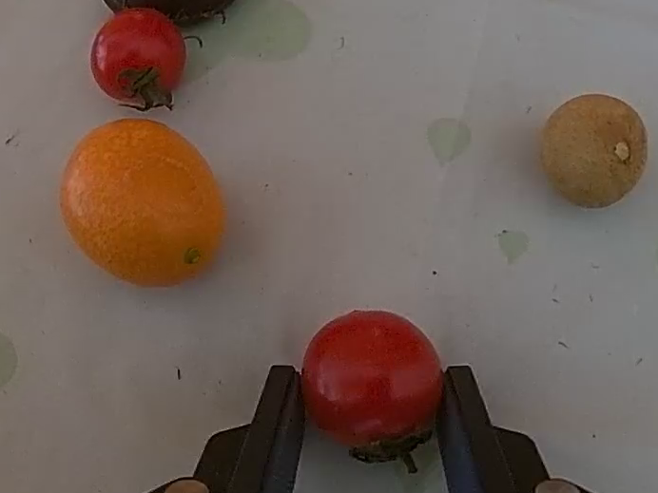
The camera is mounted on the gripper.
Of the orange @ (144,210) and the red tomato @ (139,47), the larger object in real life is the orange.
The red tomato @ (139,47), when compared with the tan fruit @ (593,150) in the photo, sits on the left.
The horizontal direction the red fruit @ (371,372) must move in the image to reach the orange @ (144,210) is left.
